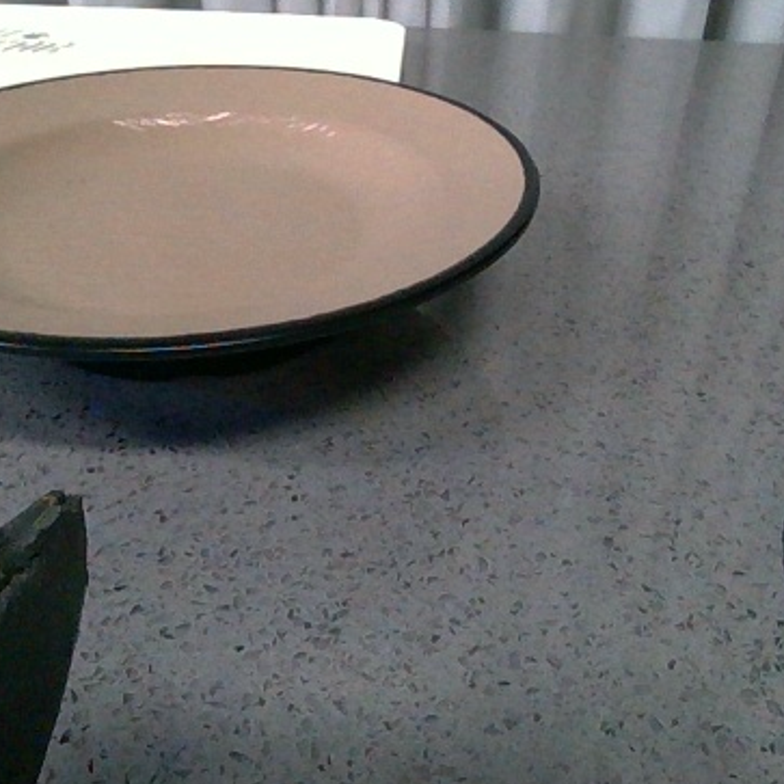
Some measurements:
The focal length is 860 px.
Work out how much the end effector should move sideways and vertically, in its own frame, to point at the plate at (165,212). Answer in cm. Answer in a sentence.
To line the gripper up with the plate at (165,212) in its own frame, it should move 7.3 cm to the left and 4.9 cm down.
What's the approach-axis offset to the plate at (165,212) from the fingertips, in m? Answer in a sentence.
The approach depth from the fingertips to the plate at (165,212) is about 0.210 m.
